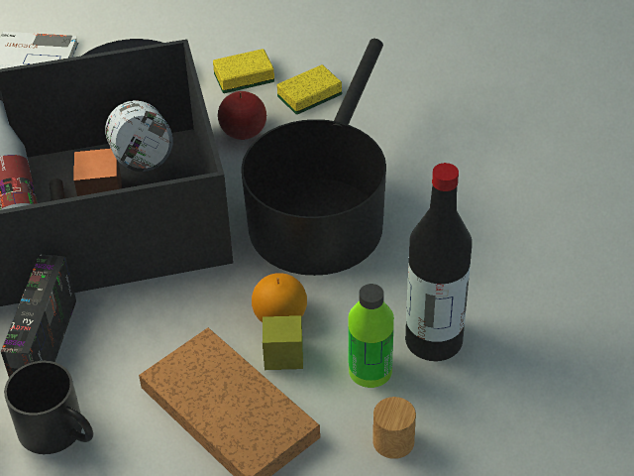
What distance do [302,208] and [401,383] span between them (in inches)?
13.47

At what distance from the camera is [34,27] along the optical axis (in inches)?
85.54

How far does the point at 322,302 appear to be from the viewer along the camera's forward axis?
1.724m

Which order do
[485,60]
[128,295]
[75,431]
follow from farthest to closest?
[485,60] → [128,295] → [75,431]

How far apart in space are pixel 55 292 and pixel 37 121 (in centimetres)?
36.0

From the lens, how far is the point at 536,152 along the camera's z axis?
1925 millimetres

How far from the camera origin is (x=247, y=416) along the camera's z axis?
1.560m

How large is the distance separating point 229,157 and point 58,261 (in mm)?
372

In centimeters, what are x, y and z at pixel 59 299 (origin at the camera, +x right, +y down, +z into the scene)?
(-33.7, 8.1, 166.1)

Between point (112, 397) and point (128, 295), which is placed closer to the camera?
point (112, 397)

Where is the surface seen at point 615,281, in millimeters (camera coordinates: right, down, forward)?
(410, 59, 1740)

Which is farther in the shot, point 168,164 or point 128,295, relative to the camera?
point 168,164

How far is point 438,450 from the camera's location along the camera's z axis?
155.3 cm

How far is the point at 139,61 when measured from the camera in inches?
73.25

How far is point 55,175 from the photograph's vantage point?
6.262 feet

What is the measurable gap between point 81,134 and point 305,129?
0.359m

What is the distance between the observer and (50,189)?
1.867 meters
